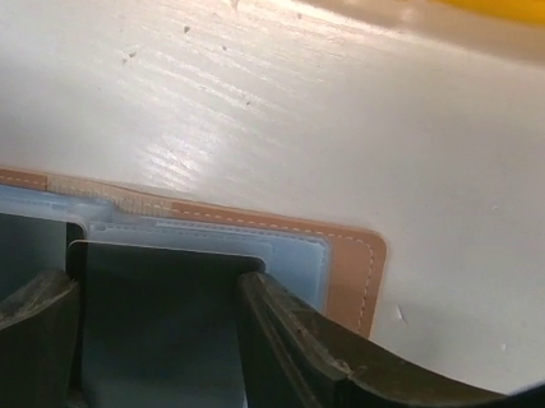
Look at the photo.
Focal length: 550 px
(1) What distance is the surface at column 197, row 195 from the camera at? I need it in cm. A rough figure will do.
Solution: 16 cm.
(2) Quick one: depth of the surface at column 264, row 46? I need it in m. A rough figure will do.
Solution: 0.15 m.
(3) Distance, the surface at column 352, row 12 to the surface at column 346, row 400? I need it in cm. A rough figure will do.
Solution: 10 cm.
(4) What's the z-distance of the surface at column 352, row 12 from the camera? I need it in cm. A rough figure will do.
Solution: 14 cm.
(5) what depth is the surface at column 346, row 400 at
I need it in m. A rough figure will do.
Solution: 0.07 m.
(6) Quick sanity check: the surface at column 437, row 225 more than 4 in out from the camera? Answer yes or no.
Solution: Yes.
